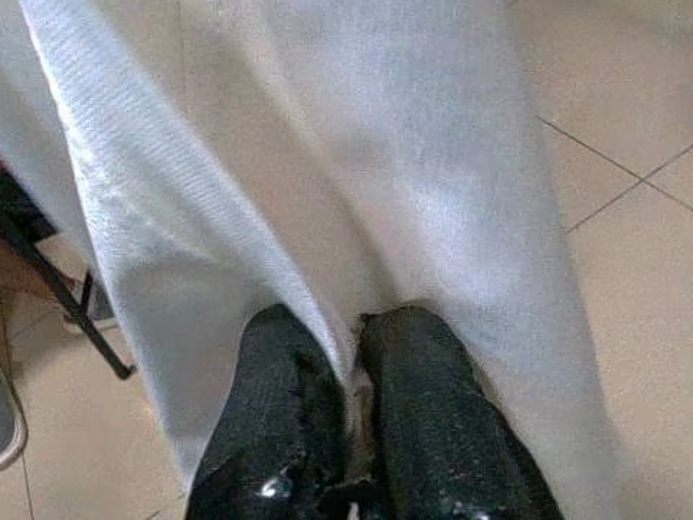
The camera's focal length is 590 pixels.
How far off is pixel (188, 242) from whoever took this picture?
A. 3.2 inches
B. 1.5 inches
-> A
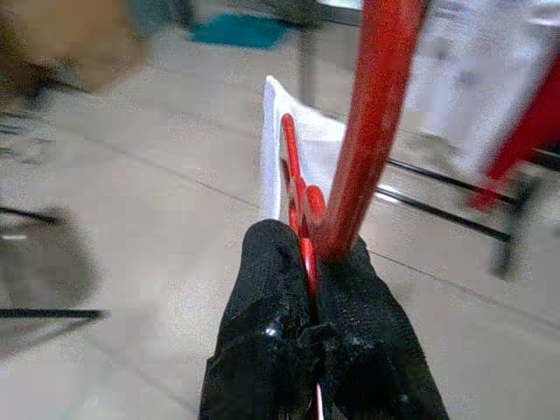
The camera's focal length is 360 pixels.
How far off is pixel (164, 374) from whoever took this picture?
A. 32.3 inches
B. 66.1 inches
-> A
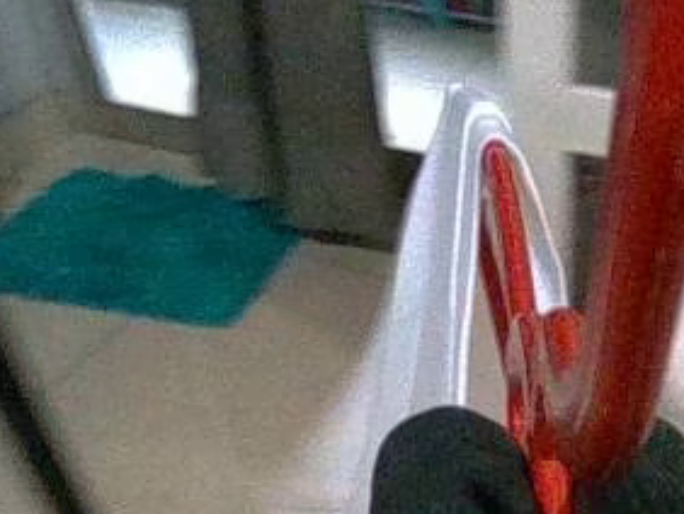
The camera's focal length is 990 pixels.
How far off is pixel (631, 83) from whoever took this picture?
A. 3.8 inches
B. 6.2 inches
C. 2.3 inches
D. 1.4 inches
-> C
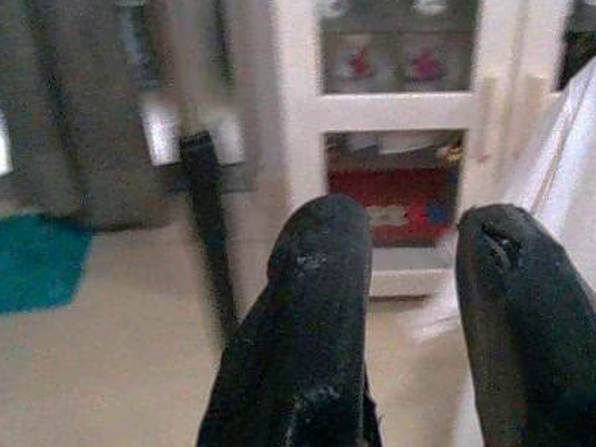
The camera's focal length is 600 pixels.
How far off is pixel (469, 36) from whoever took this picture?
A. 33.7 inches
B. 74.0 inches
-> A
